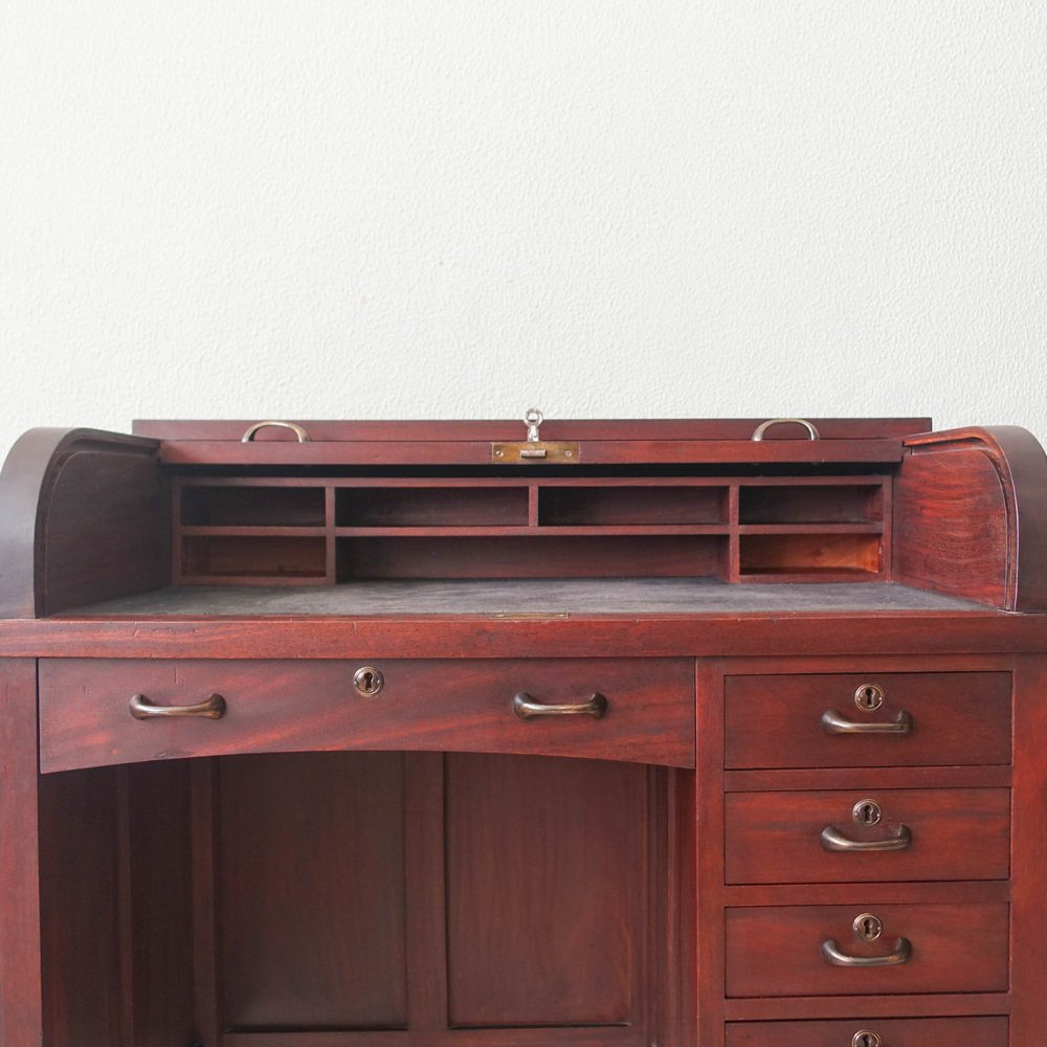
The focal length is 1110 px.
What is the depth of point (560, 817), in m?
1.40
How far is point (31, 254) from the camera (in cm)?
150.2
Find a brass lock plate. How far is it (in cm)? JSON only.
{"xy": [535, 452], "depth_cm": 131.7}
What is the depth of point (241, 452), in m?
1.31
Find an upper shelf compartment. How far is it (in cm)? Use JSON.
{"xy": [529, 526], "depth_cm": 132.2}
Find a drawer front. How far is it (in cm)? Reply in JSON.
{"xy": [364, 721], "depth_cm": 107.5}
